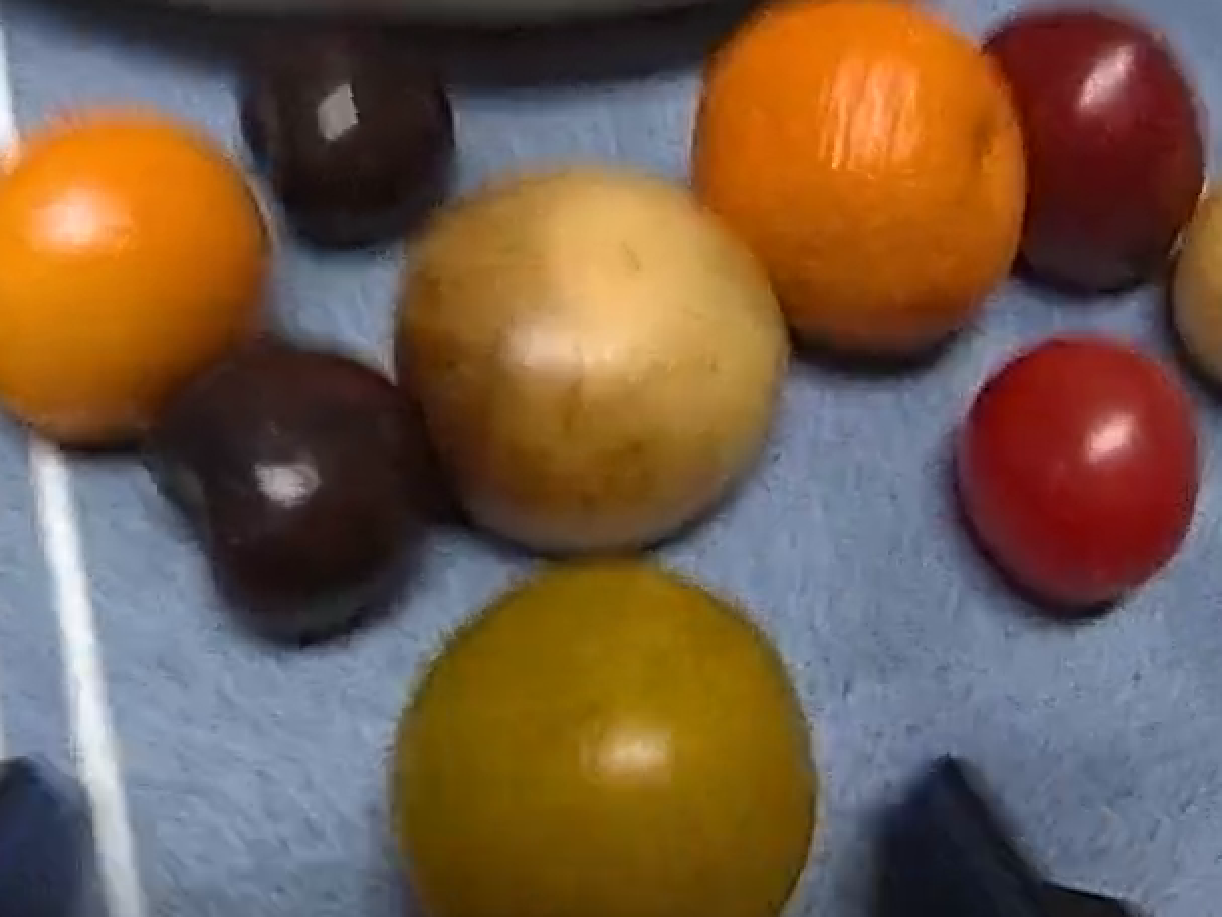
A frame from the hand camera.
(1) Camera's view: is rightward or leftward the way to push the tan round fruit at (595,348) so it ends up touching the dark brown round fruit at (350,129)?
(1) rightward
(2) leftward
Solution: 2
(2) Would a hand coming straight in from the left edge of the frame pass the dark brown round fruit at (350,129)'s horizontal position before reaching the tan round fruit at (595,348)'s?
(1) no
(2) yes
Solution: 2
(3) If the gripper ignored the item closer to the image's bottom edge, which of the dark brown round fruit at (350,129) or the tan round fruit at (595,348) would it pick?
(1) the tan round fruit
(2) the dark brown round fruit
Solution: 2
